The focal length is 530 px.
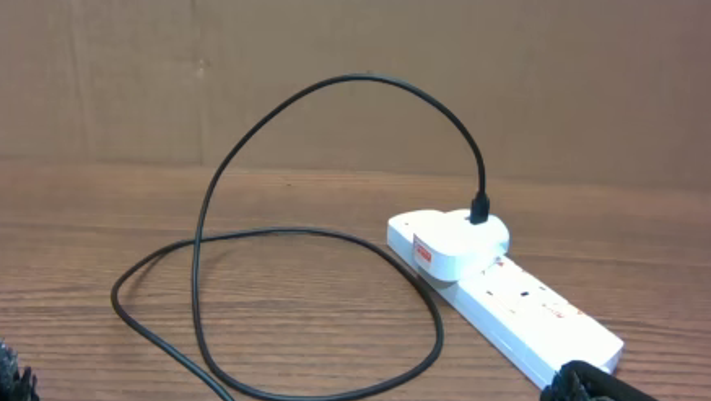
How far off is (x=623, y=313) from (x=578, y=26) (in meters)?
0.30

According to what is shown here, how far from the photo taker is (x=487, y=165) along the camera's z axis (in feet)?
2.06

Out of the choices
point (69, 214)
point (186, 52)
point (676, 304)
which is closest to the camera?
point (676, 304)

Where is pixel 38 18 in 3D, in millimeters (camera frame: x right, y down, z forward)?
(-354, -203, 549)

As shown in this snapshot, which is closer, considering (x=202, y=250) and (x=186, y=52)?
(x=202, y=250)

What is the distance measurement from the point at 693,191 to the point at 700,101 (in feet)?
0.33

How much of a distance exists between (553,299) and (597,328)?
33mm

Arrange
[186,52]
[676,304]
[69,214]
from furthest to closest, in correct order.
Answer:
[186,52] → [69,214] → [676,304]

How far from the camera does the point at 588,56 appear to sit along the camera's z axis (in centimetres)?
57.3

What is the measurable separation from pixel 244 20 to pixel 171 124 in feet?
0.50

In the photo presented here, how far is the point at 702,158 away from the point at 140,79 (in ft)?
2.09

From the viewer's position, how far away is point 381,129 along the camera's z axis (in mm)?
610

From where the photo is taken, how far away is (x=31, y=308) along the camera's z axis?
37.3 cm

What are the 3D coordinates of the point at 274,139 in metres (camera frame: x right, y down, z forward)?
(-0.097, -0.072, 0.614)

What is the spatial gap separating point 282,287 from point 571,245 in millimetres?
269

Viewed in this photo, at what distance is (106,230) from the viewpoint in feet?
1.57

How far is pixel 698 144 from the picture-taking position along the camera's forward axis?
2.023 feet

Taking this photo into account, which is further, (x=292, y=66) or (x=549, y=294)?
(x=292, y=66)

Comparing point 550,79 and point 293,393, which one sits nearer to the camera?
point 293,393

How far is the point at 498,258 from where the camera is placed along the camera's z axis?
40.8 centimetres

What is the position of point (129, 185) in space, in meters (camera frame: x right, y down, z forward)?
(-0.254, -0.017, 0.568)

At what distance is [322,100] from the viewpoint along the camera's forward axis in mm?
594

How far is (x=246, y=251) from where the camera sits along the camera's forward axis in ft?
1.52
